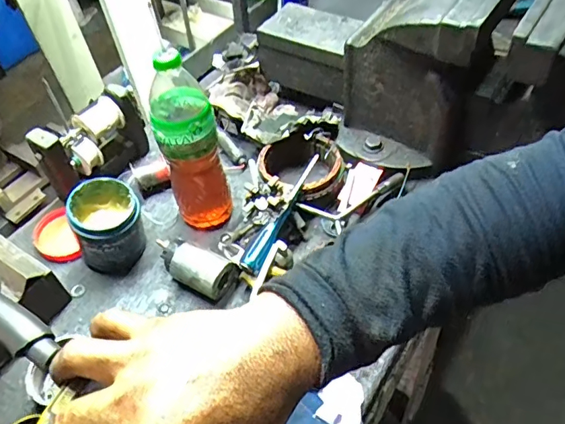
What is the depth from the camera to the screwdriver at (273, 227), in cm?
66.8
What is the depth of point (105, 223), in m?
0.622
